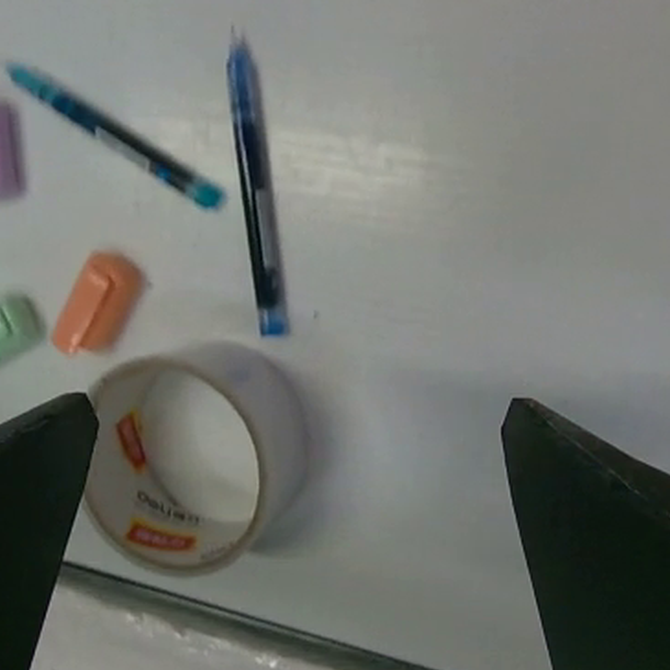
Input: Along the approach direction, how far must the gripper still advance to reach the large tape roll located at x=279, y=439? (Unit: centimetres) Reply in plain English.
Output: About 6.0 centimeters.
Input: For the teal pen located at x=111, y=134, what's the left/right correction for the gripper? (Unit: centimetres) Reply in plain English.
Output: Best guess: 8.4 centimeters to the left.
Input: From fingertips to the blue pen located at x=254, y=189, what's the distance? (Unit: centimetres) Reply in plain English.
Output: The blue pen located at x=254, y=189 is 15.5 centimeters away.
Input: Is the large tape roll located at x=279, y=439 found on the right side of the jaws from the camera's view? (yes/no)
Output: no
